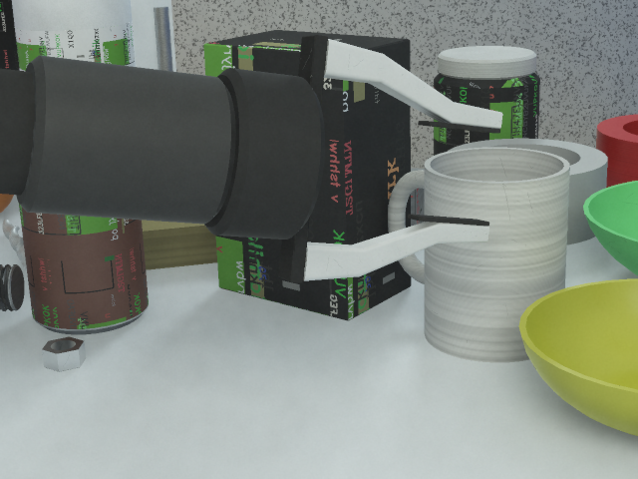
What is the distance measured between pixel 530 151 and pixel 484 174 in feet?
0.09

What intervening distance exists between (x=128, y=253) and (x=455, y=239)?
0.20m

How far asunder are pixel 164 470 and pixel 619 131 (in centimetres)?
49.9

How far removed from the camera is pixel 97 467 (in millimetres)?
469

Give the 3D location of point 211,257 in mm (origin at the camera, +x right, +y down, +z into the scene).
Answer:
(-70, 12, 714)

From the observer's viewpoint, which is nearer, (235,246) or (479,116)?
(479,116)

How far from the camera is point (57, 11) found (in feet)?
2.25

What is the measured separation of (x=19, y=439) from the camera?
494mm

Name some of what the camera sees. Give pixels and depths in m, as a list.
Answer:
- nut [64,353]: 0.560 m

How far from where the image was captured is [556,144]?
2.605 feet

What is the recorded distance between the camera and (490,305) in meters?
0.55

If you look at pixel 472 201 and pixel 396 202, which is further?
pixel 396 202

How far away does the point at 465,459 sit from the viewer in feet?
1.53

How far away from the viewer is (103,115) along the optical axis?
0.41 m

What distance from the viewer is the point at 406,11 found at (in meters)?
3.70

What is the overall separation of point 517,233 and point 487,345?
6.1cm

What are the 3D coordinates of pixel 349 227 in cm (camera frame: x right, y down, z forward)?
(1.7, -0.7, 59.9)
